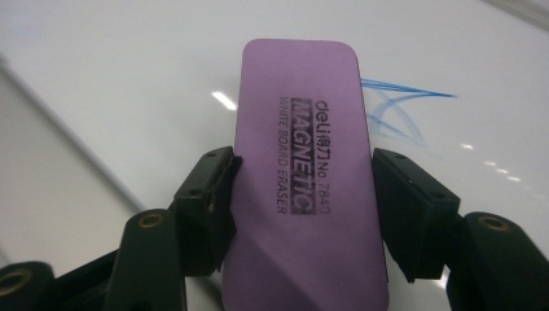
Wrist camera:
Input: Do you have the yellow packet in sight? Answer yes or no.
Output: No
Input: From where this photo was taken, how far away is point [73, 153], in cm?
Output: 13.3 centimeters
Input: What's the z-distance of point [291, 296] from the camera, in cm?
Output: 7.5 centimeters
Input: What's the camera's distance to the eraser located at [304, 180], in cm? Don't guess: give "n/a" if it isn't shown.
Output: 8.7 centimeters
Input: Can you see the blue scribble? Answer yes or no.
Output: Yes
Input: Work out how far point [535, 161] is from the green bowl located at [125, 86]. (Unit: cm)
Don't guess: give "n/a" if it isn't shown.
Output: n/a
